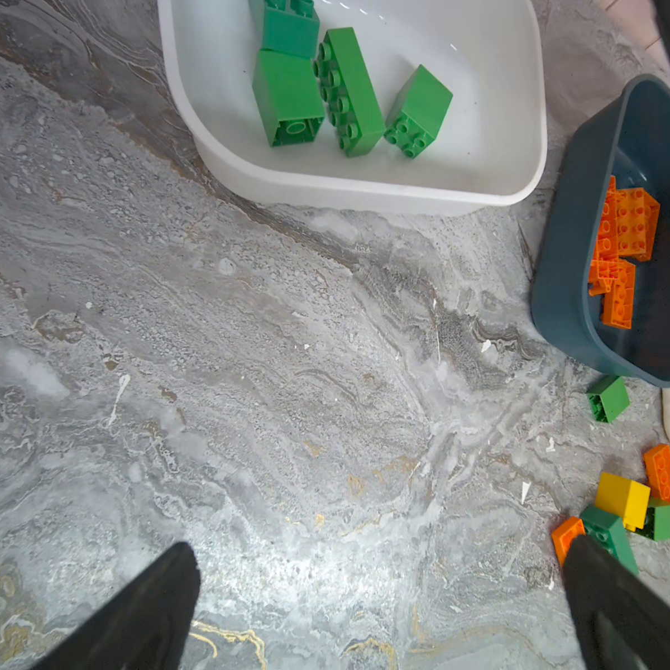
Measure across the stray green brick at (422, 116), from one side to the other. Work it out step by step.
Real span ≈ 3.7 cm
Edges: (396, 97), (439, 129)
Apparent span = √((439 − 396)² + (129 − 97)²) = 54 px
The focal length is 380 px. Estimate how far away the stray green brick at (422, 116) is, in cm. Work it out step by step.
Distance = focal length × real span / apparent span = 380 × 3.7 / 54 = 26.0 cm
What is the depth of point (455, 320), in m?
0.316
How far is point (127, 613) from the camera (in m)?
0.070
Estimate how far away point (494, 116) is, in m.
0.308
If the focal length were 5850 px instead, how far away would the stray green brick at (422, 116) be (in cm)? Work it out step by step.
Distance = focal length × real span / apparent span = 5850 × 3.7 / 54 = 400.8 cm
